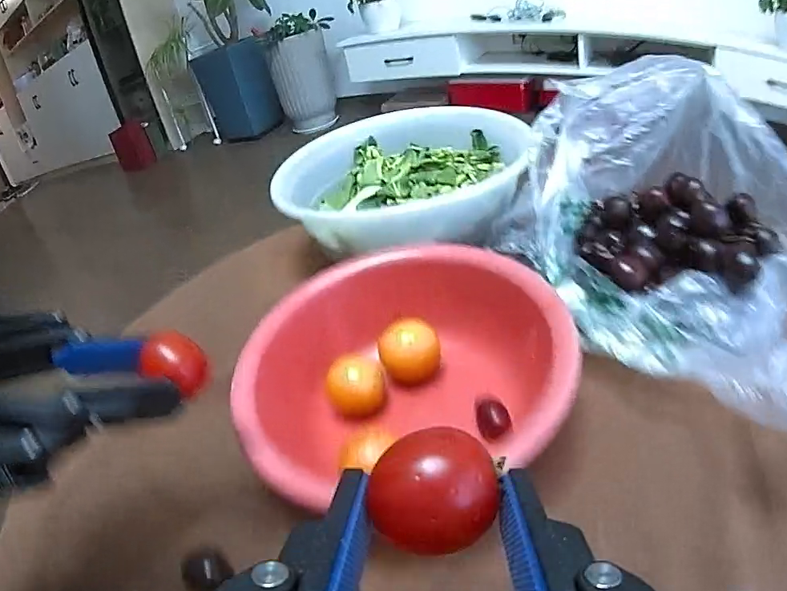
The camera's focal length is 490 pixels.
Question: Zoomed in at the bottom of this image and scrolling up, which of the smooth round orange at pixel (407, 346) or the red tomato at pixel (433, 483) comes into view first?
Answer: the red tomato

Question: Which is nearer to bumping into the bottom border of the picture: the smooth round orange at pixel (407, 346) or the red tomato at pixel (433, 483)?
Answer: the red tomato

